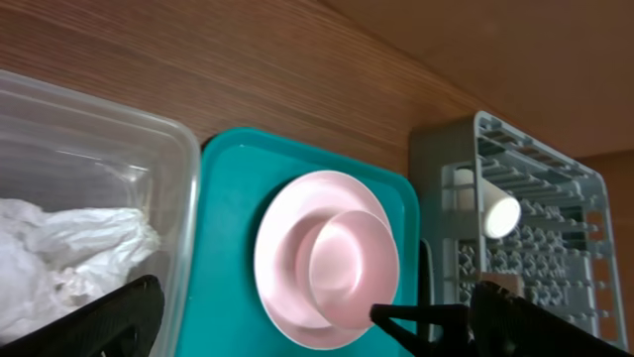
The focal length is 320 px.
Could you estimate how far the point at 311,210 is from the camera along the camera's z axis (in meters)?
0.36

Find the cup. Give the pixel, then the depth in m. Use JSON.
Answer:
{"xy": [495, 210], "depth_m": 0.394}

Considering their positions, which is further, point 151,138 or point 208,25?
point 208,25

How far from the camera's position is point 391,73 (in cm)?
49.2

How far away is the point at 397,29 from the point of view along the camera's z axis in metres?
0.47

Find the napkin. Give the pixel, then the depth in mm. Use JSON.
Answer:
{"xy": [69, 247], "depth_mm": 202}

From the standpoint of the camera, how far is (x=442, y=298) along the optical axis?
40.0 cm

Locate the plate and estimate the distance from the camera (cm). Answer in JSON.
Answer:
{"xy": [274, 248], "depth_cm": 33.1}

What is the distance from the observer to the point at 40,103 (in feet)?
0.55

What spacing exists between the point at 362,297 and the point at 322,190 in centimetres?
13.4

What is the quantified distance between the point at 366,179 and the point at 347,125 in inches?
2.98

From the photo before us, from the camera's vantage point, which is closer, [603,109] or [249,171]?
[249,171]

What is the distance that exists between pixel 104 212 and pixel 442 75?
546 millimetres

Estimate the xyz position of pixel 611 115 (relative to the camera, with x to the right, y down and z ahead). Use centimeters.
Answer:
(58.5, -12.8, 63.4)

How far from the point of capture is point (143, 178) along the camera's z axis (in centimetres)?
27.3

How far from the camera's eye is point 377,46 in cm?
48.2

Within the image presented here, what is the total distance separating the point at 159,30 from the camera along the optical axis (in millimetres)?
305

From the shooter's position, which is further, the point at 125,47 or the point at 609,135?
the point at 609,135

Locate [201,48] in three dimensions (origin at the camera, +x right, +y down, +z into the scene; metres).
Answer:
(-0.118, -0.134, 0.325)

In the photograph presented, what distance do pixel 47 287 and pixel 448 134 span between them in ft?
1.45
